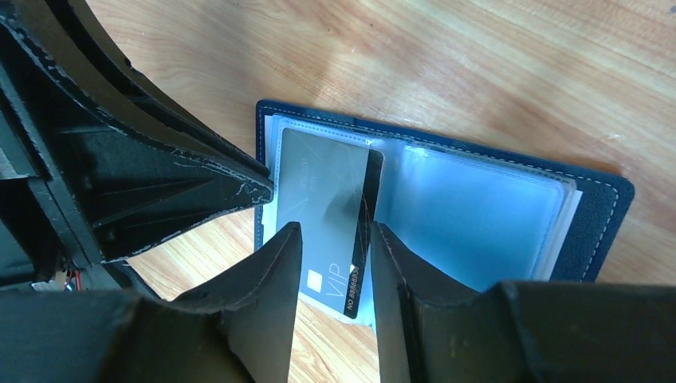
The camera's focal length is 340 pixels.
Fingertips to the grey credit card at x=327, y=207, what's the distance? Around 16 mm, I'd say.
